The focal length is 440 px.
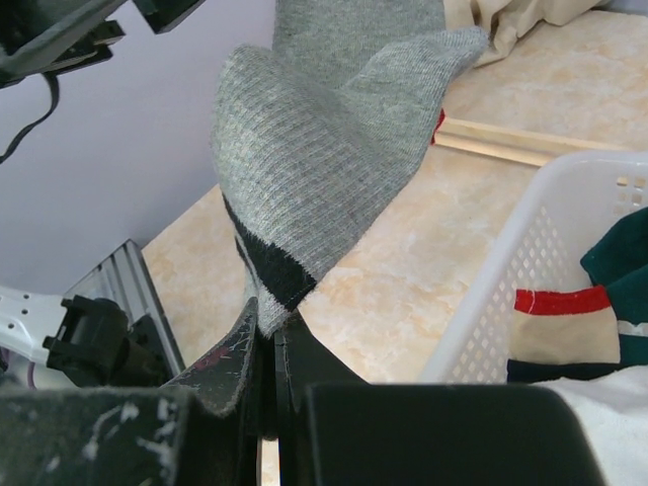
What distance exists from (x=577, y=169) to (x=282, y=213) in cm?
31.2

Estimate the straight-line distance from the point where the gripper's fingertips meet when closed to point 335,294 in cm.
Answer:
36.5

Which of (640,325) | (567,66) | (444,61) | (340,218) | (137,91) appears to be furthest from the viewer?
(137,91)

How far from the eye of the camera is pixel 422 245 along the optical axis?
1.633 feet

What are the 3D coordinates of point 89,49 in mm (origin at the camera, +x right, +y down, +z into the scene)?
(-106, -87, 188)

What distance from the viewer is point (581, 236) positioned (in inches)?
14.61

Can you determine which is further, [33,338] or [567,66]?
[567,66]

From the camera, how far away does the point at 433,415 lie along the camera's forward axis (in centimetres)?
3.3

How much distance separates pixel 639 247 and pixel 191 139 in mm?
637

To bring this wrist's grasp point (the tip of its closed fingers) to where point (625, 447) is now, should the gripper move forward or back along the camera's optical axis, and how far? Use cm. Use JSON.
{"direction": "forward", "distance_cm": 8.9}

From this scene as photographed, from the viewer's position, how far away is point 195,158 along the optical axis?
2.500 feet

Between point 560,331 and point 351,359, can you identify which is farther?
point 351,359

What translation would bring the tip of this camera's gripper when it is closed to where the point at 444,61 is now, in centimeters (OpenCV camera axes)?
(5.8, -8.3, 0.5)

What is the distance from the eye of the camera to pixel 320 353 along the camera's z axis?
0.095 metres

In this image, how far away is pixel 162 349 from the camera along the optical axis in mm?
566

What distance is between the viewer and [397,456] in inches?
1.23

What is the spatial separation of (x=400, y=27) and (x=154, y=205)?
68.7cm

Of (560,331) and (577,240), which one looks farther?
(577,240)

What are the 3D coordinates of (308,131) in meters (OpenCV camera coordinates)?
(-0.005, -0.033, 0.131)

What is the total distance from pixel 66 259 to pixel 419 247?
1.979ft

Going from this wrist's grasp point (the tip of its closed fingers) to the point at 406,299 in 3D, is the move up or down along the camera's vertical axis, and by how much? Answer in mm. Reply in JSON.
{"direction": "down", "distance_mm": 37}

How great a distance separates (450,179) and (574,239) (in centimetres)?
18.7

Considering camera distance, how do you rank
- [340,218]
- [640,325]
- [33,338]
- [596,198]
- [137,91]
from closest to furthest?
1. [340,218]
2. [640,325]
3. [596,198]
4. [33,338]
5. [137,91]

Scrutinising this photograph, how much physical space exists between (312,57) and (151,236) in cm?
70.9

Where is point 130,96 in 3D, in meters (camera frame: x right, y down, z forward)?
(-0.301, -0.227, 0.655)

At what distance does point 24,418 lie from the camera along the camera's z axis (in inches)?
1.19

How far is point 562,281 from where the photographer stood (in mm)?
372
